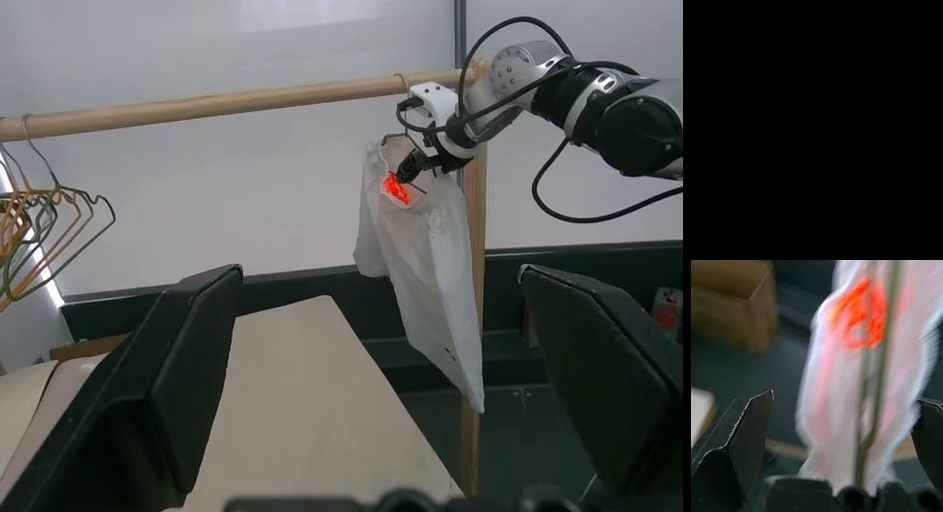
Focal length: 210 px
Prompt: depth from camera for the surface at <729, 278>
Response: 34.1 inches

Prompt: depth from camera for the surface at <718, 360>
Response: 35.2 inches

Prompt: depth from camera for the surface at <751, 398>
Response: 3.3 inches

